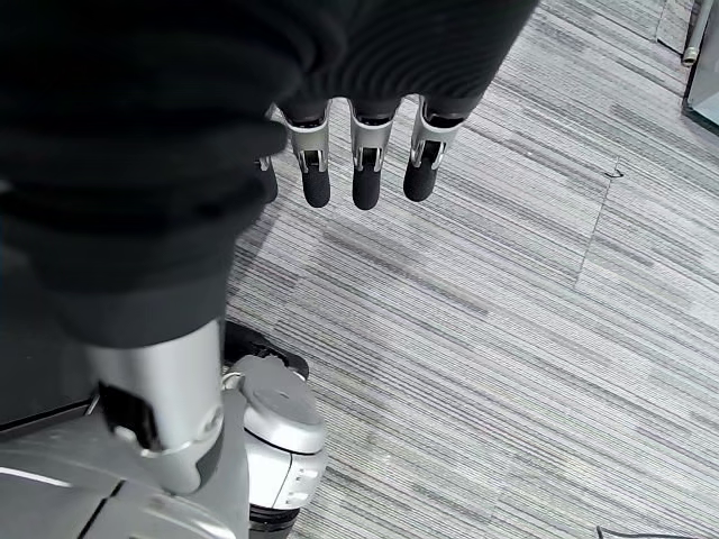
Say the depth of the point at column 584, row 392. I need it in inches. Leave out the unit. 24.0
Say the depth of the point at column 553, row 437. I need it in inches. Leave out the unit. 23.3
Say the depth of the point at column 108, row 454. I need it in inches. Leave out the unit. 6.8
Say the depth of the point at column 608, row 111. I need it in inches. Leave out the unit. 27.7
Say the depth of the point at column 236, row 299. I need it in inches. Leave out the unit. 23.0
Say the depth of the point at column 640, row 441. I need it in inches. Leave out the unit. 23.8
